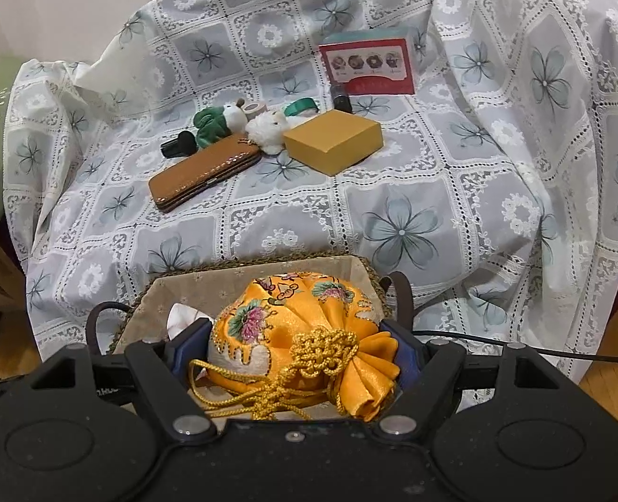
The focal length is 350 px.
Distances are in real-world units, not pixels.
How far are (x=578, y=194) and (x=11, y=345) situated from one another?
5.982 feet

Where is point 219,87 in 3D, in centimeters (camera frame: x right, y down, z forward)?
(-17.1, -31.6, 61.7)

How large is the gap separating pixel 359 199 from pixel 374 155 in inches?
3.21

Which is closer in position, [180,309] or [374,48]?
[180,309]

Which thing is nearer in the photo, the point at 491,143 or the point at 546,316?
the point at 546,316

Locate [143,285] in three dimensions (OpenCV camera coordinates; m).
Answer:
(-0.188, 0.041, 0.371)

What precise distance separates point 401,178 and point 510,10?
24.3cm

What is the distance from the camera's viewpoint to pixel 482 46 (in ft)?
1.25

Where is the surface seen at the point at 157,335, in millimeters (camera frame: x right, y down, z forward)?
(-153, 87, 328)

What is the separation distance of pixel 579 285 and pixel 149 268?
45.2 centimetres

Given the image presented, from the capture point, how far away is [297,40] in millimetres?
542

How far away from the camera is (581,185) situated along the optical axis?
0.24 meters

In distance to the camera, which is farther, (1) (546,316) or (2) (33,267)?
(2) (33,267)

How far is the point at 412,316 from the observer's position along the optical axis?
228mm

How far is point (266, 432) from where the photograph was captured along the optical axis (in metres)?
0.06

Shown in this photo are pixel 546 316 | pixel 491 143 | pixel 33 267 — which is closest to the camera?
pixel 546 316

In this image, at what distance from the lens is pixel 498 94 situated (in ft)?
1.23

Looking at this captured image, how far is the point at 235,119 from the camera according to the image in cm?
47.2

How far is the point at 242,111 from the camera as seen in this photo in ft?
1.58

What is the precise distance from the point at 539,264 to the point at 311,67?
1.637ft

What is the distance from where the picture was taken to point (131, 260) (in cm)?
36.5

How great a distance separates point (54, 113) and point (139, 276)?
432 mm

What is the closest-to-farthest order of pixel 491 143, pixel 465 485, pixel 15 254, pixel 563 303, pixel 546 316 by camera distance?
pixel 465 485 → pixel 563 303 → pixel 546 316 → pixel 491 143 → pixel 15 254
